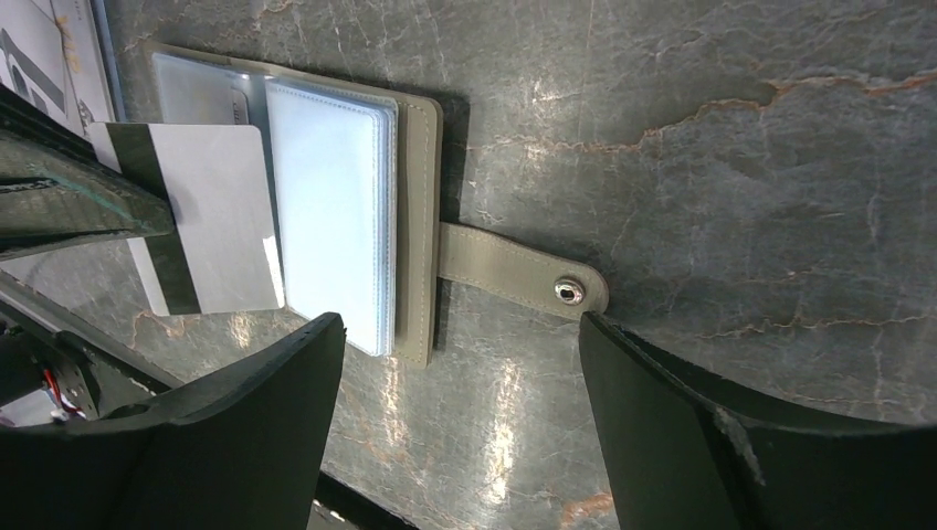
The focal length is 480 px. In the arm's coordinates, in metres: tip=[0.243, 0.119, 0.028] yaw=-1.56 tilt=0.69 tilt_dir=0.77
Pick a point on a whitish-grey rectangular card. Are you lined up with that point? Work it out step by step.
Whitish-grey rectangular card: at (206, 265)
Spot straight below the gripper: (494, 294)
Gap right in the picture: about -0.116 m
Gap up in the picture: about -0.001 m
Picture right, in the arm's axes = (cos(yaw), sin(yaw)) = (cos(-1.56), sin(-1.56)) = (0.011, -1.000)
Picture up, in the arm's axes = (-sin(yaw), cos(yaw)) = (1.000, 0.011)
Move = gap right * picture right + gap up * picture up = -0.116 * (0.011, -1.000) + (-0.001) * (1.000, 0.011) = (-0.002, 0.116) m
Goal = tip + move = (0.243, 0.119) + (-0.002, 0.116) = (0.241, 0.235) m
Distance to move = sqrt((-0.002)^2 + 0.116^2) = 0.116 m
Lined up (within 0.02 m)? 0.116 >= 0.02, so no
